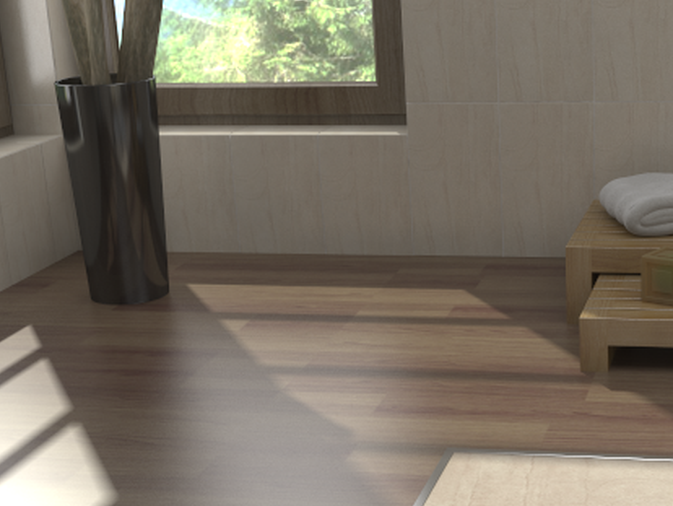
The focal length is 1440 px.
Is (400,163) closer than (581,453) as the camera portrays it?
No

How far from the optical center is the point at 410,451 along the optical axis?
3088mm

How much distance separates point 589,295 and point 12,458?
5.19ft

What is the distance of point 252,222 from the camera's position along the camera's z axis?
4.94 m

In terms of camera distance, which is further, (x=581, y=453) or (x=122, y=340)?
(x=122, y=340)

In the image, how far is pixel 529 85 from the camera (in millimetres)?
4551

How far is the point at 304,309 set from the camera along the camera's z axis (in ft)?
13.9

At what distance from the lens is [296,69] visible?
496 cm

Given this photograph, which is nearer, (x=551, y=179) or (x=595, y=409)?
(x=595, y=409)

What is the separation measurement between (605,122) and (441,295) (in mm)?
780

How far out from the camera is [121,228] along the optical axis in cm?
435

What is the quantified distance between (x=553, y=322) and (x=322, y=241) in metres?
1.15

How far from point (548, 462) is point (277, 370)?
0.95 meters

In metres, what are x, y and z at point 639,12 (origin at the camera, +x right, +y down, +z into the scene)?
(0.92, -0.73, 4.40)

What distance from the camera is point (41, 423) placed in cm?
342

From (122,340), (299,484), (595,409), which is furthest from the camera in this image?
(122,340)

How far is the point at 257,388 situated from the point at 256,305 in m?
0.77

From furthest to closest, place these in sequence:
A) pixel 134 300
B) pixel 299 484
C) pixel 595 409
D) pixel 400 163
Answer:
1. pixel 400 163
2. pixel 134 300
3. pixel 595 409
4. pixel 299 484

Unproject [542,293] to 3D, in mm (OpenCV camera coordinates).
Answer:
(609, 119, 4248)

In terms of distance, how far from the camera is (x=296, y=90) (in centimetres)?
495

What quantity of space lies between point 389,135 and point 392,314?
814 millimetres

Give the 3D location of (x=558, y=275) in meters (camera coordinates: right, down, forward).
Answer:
(0.69, 0.07, 4.43)

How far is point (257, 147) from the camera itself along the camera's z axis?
16.0 feet
